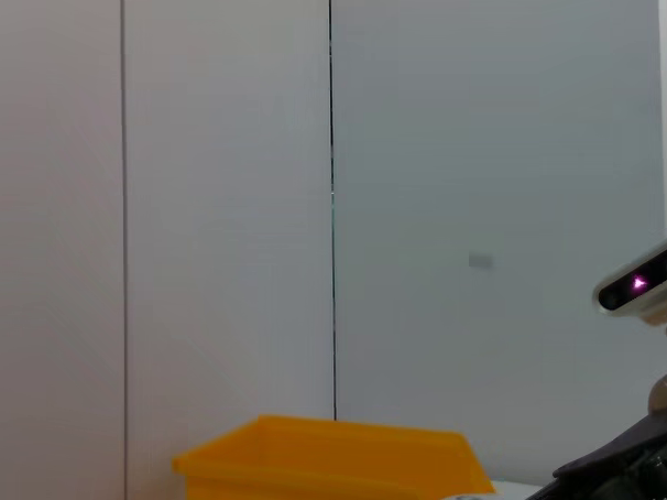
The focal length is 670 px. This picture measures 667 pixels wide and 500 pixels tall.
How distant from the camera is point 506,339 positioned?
825mm

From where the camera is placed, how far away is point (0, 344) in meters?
0.43

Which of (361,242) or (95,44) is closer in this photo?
(95,44)

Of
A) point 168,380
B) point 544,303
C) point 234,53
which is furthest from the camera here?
point 544,303

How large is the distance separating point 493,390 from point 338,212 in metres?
0.30

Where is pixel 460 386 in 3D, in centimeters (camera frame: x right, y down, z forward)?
(15.9, 17.1, 84.6)

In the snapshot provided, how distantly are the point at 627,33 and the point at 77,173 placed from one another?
62.2cm

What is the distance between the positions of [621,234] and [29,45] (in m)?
0.64

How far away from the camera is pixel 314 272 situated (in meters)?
0.84

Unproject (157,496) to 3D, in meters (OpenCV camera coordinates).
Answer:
(-0.145, 0.204, 0.557)

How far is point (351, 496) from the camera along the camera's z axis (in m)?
0.43

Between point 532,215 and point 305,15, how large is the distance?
36.8 cm

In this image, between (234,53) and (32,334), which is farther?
(234,53)

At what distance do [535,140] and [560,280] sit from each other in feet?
0.56

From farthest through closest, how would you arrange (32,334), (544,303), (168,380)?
(544,303) > (168,380) > (32,334)

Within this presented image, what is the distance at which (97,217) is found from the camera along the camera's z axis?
0.51 metres

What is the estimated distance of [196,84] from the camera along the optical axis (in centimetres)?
61.6

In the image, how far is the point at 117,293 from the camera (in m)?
0.52

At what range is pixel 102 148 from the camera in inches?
20.15

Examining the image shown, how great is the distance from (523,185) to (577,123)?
9.1cm

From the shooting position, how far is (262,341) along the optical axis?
0.72m

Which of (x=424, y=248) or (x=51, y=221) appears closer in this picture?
(x=51, y=221)

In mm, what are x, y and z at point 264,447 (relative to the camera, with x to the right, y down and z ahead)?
(-61, 175, 592)
